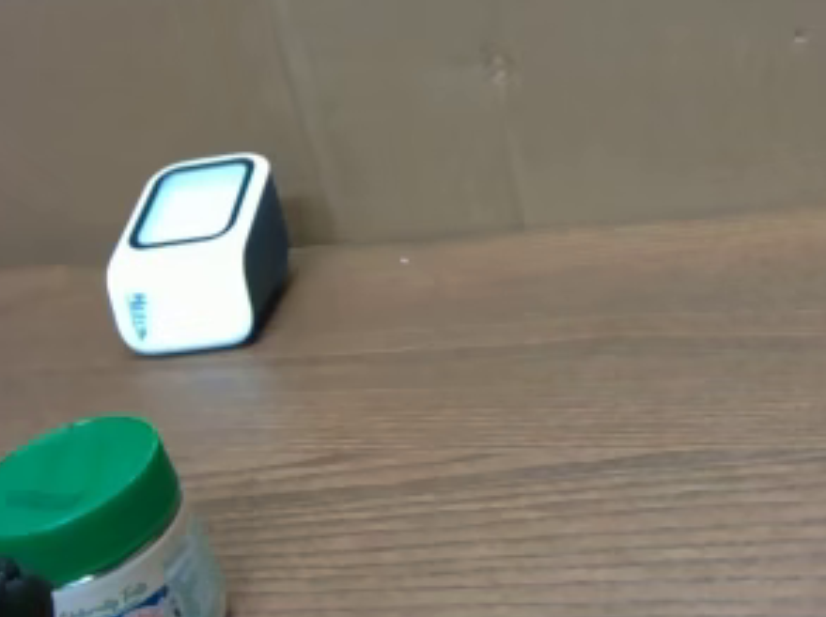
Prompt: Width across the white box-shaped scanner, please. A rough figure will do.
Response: Maybe 11 cm.

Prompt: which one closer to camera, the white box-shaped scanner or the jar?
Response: The nearer one is the jar.

